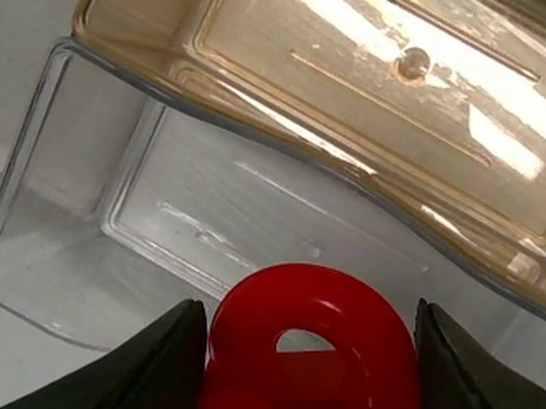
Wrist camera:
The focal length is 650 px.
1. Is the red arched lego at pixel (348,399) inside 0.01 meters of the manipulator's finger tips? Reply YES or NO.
NO.
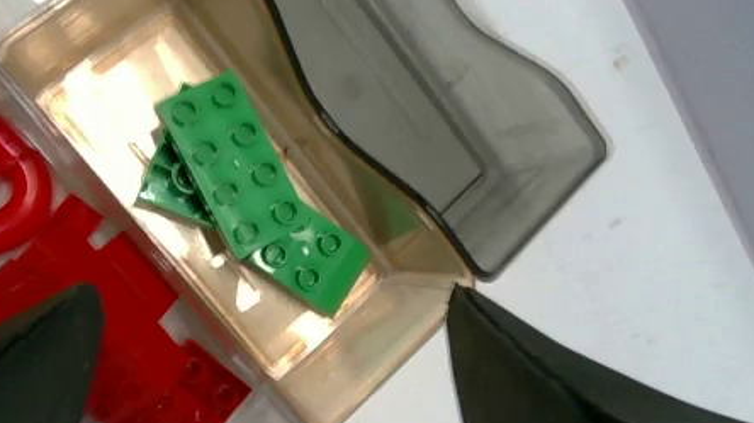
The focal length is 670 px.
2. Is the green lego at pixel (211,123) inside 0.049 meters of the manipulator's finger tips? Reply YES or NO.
NO.
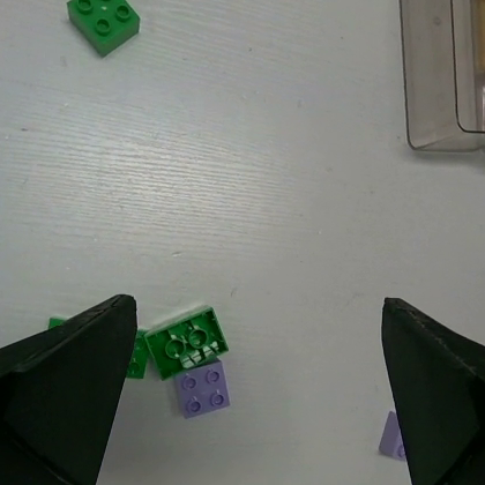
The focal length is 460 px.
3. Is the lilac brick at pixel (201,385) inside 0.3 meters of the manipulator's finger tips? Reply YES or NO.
YES.
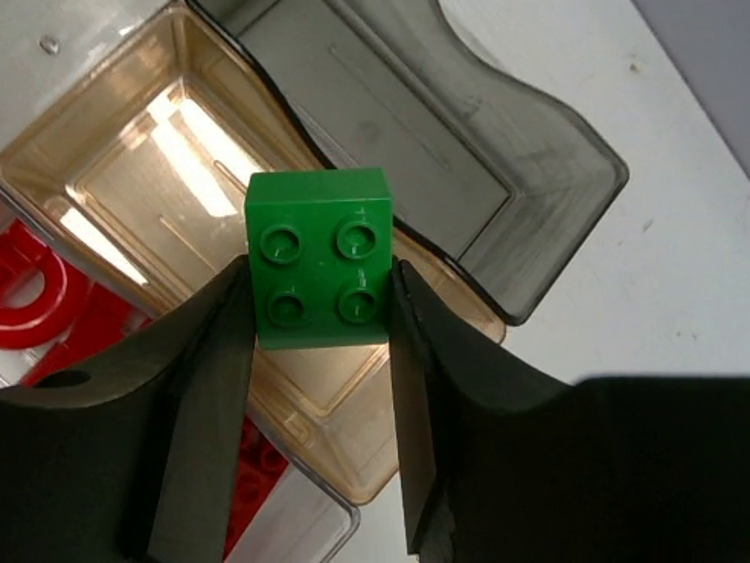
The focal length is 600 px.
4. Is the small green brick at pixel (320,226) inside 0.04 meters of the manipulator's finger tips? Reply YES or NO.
YES.
